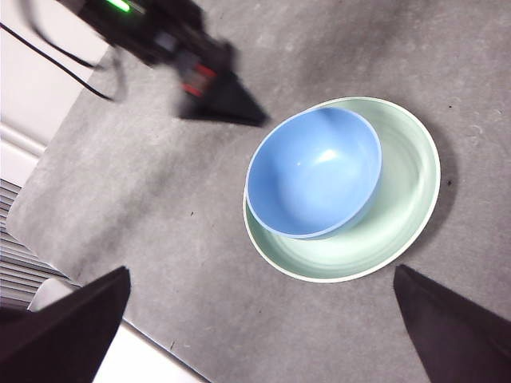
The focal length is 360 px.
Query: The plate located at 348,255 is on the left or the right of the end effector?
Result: right
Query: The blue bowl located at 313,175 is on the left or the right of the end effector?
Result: right
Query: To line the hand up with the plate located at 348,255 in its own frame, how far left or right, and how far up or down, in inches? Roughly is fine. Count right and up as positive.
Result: (3, -4)
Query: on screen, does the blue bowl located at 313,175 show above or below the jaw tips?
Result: above
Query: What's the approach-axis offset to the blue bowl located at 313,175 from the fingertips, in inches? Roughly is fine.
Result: 11
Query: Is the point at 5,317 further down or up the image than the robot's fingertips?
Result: down
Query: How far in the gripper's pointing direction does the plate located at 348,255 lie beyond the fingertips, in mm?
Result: 187
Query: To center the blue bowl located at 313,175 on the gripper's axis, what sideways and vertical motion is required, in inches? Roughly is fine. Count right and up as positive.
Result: (2, -2)
